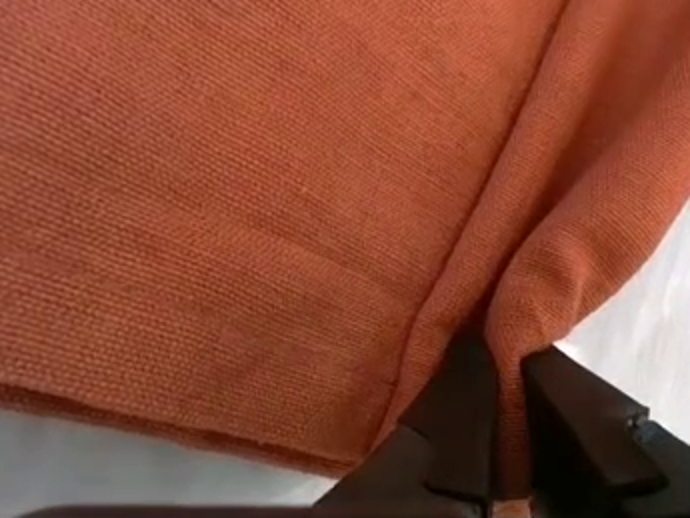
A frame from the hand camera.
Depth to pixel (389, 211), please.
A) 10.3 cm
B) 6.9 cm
A
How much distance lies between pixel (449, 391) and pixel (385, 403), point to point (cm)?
2.7 cm
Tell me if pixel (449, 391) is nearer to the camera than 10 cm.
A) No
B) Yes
B
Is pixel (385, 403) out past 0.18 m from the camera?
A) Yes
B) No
B
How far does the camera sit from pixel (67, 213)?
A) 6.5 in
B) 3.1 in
B
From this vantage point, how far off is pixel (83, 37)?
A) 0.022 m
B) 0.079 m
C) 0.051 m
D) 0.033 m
B
